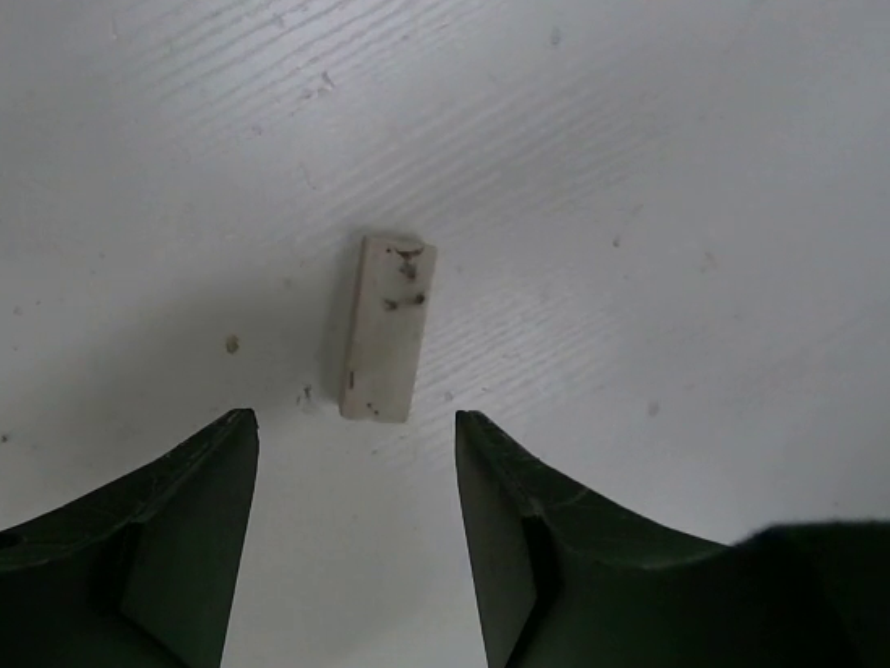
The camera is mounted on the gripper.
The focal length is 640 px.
forward fingertip travel left to the small white block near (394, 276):
48 millimetres
the small white block lateral offset from jaws:
Right: 11 millimetres
